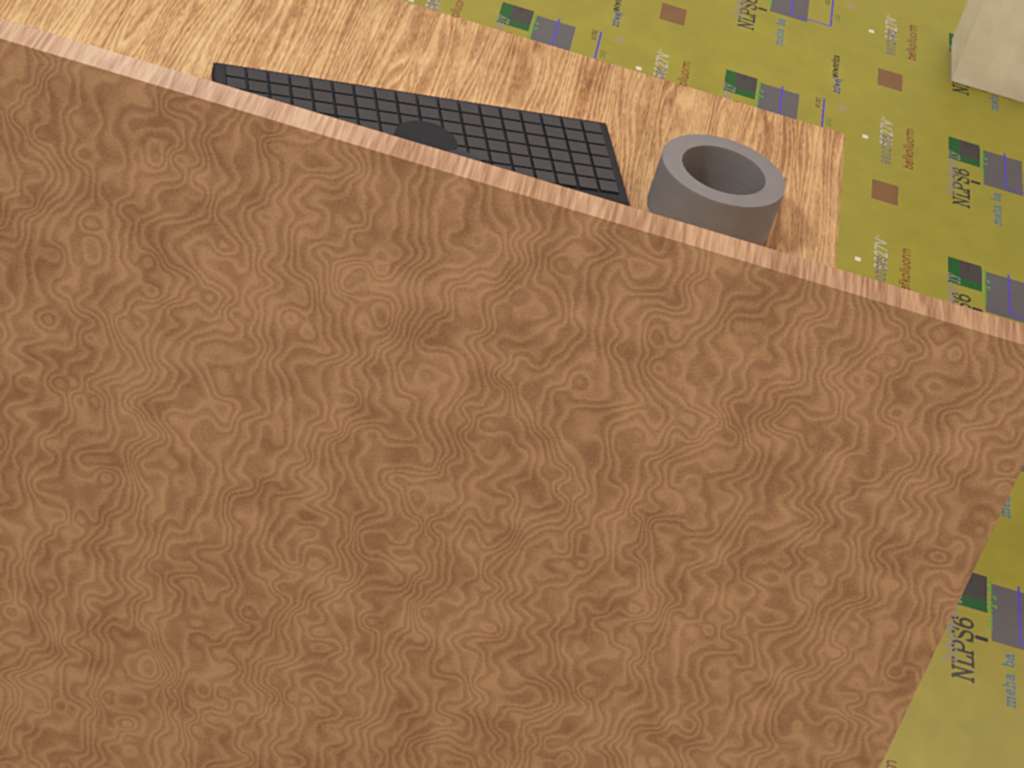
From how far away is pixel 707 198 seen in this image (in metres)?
2.191

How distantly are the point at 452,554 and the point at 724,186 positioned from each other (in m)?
0.880

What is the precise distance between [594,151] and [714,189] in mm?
115

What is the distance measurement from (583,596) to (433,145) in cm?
70.6

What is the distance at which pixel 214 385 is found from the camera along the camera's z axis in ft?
4.718

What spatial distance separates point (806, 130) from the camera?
7.986ft

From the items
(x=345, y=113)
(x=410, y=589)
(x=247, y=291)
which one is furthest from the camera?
(x=345, y=113)

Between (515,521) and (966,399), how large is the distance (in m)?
0.265

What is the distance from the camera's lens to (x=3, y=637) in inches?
61.70

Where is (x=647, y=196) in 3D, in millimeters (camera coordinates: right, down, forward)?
(119, -164, 2259)

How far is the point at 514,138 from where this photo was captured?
2250 mm

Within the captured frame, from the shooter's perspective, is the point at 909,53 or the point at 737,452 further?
the point at 909,53

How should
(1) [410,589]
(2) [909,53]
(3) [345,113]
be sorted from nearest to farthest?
(1) [410,589]
(3) [345,113]
(2) [909,53]

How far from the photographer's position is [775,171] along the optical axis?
2.257 m

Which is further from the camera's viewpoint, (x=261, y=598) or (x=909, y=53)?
(x=909, y=53)

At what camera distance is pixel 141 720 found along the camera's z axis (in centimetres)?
159.0

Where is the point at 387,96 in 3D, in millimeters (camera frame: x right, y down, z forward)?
(-109, -251, 2252)

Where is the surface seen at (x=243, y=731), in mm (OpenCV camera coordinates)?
(-165, 213, 1583)

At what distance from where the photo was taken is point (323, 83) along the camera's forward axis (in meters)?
2.242

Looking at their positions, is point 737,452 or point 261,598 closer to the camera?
point 737,452

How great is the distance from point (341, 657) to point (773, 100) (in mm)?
2589

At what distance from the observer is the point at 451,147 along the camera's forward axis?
2.112 m

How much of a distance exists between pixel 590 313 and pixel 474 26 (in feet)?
3.606
